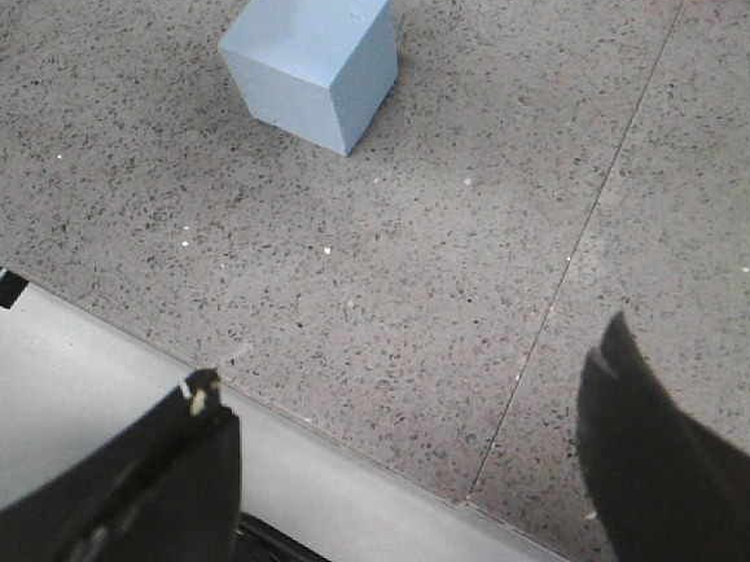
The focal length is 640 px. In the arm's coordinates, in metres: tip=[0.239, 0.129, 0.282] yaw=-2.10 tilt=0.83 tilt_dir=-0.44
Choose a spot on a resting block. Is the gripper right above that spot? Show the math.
Resting block: pixel (308, 51)
Going straight down, the gripper lands at: (447, 497)
Offset right in the picture ≈ -0.051 m
Offset up in the picture ≈ 0.186 m
Picture right, in the arm's axes = (cos(yaw), sin(yaw)) = (cos(-2.10), sin(-2.10)) = (-0.505, -0.863)
Picture up, in the arm's axes = (-sin(yaw), cos(yaw)) = (0.863, -0.505)
Move = offset right × picture right + offset up × picture up = -0.051 × (-0.505, -0.863) + 0.186 × (0.863, -0.505) = (0.186, -0.050) m
New position = tip + move = (0.239, 0.129) + (0.186, -0.050) = (0.425, 0.079) m
Length of the move = √(0.186² + (-0.050)²) = 0.193 m
Lined up (within 0.02 m)? 0.193 ≥ 0.02, so no
